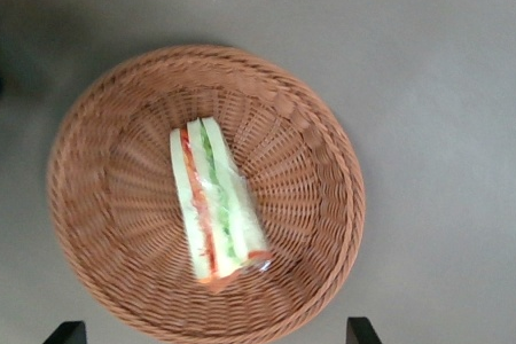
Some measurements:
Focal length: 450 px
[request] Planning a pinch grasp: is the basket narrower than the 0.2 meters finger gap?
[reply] No
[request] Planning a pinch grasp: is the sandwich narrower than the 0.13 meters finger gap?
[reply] Yes
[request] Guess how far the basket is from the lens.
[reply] 0.457 meters
